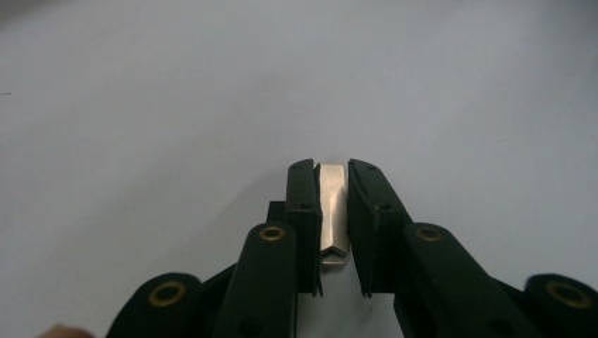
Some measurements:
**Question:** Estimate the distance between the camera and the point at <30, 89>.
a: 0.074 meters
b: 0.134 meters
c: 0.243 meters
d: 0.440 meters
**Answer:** b

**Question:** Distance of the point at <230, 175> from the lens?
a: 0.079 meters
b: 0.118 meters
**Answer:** b

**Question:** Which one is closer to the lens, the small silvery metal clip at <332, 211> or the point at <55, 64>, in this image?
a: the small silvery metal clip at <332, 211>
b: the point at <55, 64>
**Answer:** a

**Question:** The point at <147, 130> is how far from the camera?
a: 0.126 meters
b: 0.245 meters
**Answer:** a

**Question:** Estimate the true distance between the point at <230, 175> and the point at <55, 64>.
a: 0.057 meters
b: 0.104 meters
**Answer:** b

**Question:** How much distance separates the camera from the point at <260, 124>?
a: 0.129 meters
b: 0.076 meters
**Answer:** a

